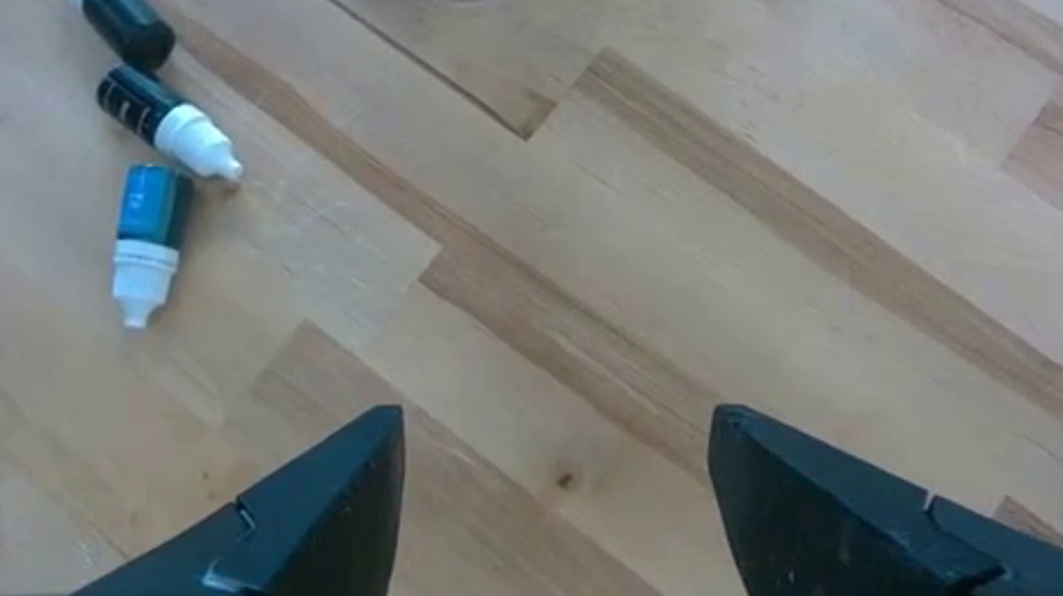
<question>Along whichever side is longest, how long is the white cap at <145, 261>?
1: 1.0 inches
2: 2.0 inches</question>
<answer>1: 1.0 inches</answer>
<question>Jaw opening for the white cap at <145, 261>?</question>
<answer>0.6 inches</answer>
<question>From the camera, how far is the white cap at <145, 261>?
1: 3.9 inches
2: 8.6 inches
3: 18.7 inches
4: 1.8 inches</question>
<answer>2: 8.6 inches</answer>
